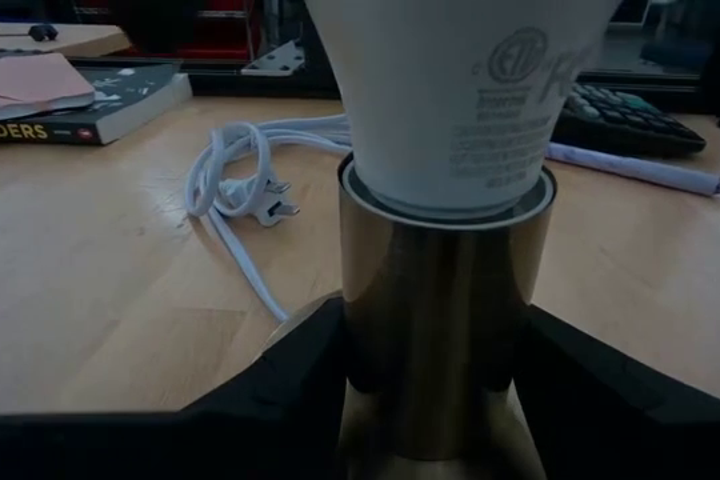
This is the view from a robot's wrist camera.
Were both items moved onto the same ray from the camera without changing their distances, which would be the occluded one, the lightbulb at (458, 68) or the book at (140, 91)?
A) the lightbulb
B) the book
B
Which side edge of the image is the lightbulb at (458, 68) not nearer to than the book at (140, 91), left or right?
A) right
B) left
B
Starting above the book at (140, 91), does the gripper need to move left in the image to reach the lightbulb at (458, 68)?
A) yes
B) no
B
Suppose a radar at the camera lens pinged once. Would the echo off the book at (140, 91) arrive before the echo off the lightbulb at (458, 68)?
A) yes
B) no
B
